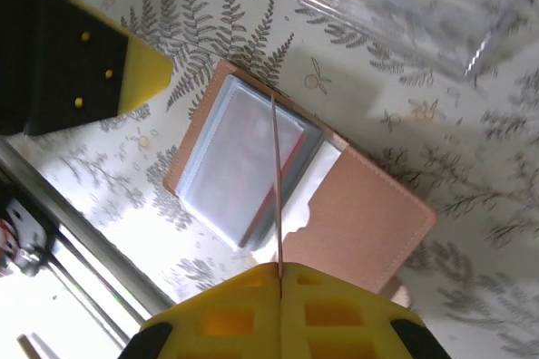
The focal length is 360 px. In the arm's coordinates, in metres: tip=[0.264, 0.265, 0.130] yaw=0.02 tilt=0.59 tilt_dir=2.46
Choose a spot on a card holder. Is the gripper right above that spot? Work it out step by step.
Card holder: pixel (367, 222)
Where the gripper would land: (365, 201)
Error right in the image ≈ 0.001 m
Error up in the image ≈ -0.010 m
Image right, in the arm's axes = (cos(yaw), sin(yaw)) = (cos(0.02), sin(0.02)) = (1.000, 0.020)
Image up, in the arm's axes = (-sin(yaw), cos(yaw)) = (-0.020, 1.000)
Move = error right · image right + error up · image up = 0.001 · (1.000, 0.020) + (-0.010) · (-0.020, 1.000) = (0.001, -0.010) m
Goal = tip + move = (0.264, 0.265) + (0.001, -0.010) = (0.265, 0.255) m
Distance to move = √(0.001² + (-0.010)²) = 0.010 m
Lined up (within 0.02 m)? 0.010 < 0.02, so yes
